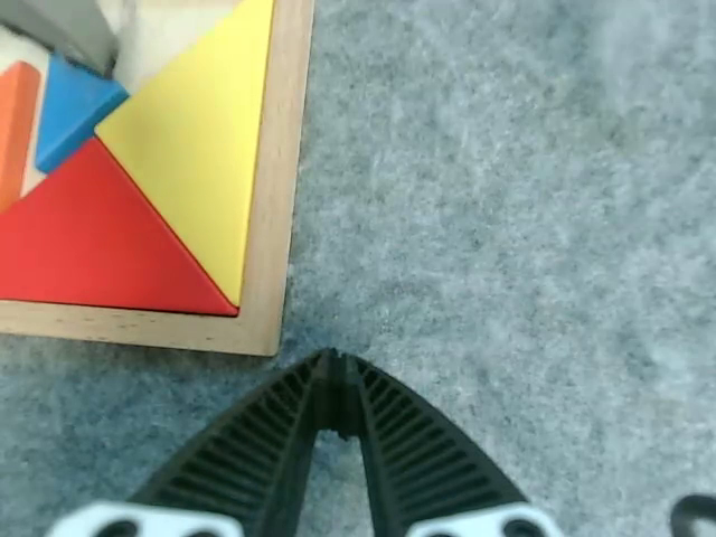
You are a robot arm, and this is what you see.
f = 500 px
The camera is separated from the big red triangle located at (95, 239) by 14.0 centimeters.
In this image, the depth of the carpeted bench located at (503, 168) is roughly 14.2 centimeters.
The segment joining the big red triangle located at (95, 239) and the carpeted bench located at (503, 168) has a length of 11.5 centimeters.
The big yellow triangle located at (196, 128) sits 14.2 centimeters from the camera.
